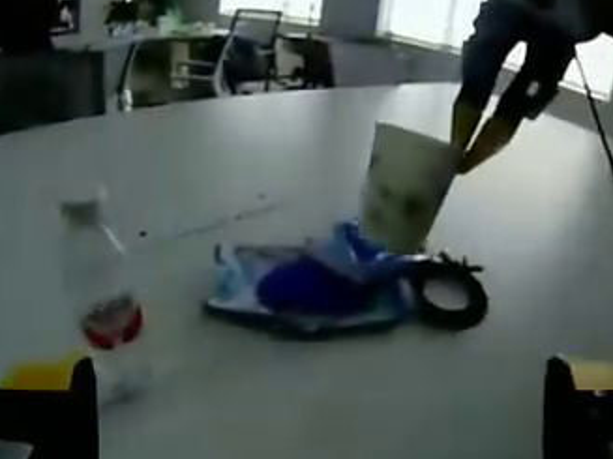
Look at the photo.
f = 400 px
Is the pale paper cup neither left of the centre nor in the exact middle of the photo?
Yes.
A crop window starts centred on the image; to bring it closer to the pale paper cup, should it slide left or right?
Right.
